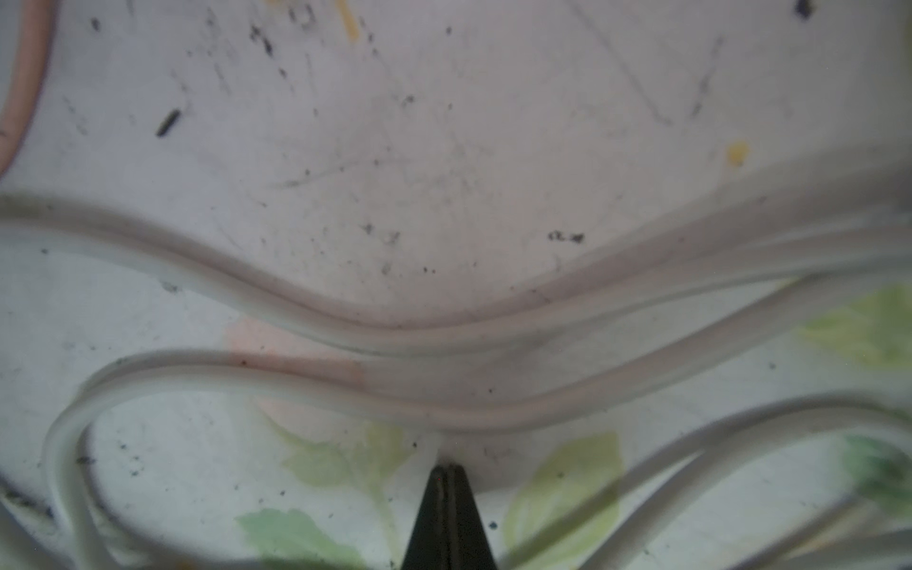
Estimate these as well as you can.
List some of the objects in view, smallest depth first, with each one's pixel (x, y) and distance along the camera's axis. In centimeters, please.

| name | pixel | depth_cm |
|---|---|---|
| white cable | [712, 278] | 7.5 |
| white cable | [695, 479] | 9.2 |

